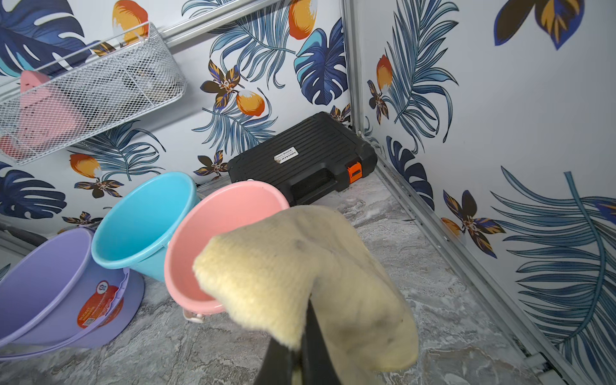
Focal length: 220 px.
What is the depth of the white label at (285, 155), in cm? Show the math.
Physical span ~ 6.6 cm
Edge pixels: (275, 161), (296, 150)
Span in the image = sqrt((296 - 275)**2 + (161 - 150)**2) = 24 px
Depth = focal length * physical span / span in the image = 220 * 6.6 / 24 = 60.5 cm
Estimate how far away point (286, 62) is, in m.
0.590
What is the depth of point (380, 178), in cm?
58.4
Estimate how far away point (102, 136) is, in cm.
59.1
